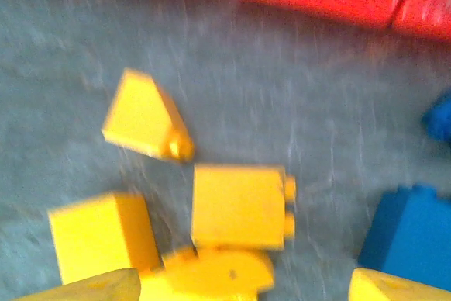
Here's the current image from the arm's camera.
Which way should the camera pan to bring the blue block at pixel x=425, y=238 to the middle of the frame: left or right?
right

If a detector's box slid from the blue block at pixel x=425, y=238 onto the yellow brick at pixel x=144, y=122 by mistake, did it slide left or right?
left

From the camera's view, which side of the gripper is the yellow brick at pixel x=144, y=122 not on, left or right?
right

